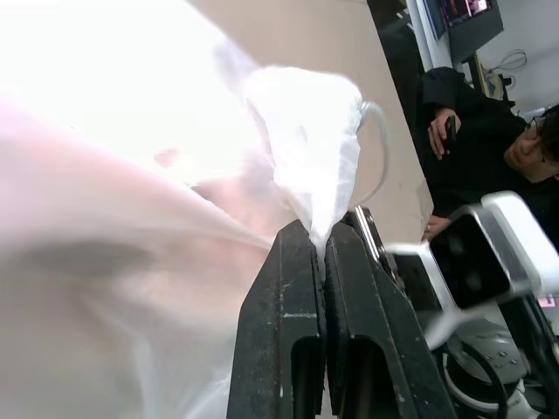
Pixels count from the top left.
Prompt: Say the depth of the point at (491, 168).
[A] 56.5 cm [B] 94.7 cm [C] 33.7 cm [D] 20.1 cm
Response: [B]

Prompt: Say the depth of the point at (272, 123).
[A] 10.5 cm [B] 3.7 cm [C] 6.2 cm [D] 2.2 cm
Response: [A]

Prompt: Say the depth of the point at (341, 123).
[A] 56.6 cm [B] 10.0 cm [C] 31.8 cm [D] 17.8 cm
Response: [B]

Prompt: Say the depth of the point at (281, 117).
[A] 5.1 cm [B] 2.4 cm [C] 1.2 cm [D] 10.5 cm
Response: [D]

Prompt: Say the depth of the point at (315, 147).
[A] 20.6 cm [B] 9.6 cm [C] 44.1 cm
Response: [B]

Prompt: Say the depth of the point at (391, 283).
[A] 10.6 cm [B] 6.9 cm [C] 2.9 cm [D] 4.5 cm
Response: [B]

